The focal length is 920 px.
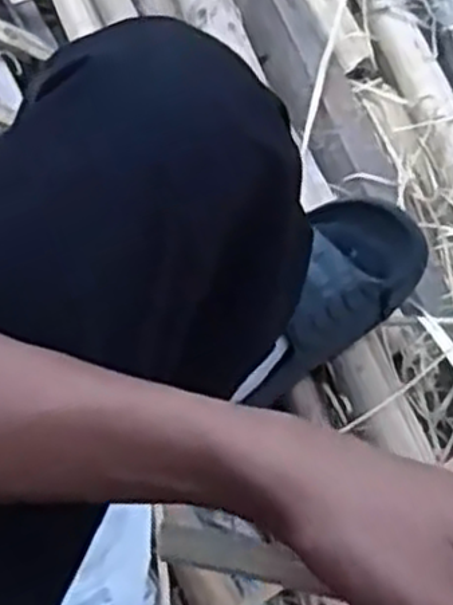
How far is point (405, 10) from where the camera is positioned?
101.7cm

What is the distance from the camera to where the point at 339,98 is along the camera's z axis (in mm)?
926

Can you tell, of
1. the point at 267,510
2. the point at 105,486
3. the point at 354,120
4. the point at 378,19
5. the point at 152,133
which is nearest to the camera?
the point at 267,510

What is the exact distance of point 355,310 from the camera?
2.432ft

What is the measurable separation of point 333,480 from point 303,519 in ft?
0.053

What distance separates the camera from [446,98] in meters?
0.949

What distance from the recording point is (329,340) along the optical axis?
0.753 metres

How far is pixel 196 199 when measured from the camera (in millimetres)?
397

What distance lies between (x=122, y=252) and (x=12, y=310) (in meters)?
0.054

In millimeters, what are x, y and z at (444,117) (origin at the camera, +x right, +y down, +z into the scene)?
(226, -192, 937)

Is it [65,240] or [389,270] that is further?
[389,270]

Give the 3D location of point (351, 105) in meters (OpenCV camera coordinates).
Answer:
(0.128, -0.201, 0.922)

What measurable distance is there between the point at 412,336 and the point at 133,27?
45.9cm

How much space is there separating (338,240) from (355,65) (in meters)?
0.345

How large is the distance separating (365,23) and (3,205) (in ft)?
2.406

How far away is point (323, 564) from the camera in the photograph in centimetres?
32.0

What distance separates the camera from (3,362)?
34.9 cm

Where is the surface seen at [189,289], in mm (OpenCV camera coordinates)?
(-17, -6, 418)

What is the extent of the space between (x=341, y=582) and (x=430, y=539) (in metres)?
0.034

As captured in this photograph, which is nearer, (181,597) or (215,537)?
(215,537)

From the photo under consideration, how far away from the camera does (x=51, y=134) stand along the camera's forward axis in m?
0.395

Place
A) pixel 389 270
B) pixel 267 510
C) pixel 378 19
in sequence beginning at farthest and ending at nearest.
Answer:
pixel 378 19 > pixel 389 270 > pixel 267 510
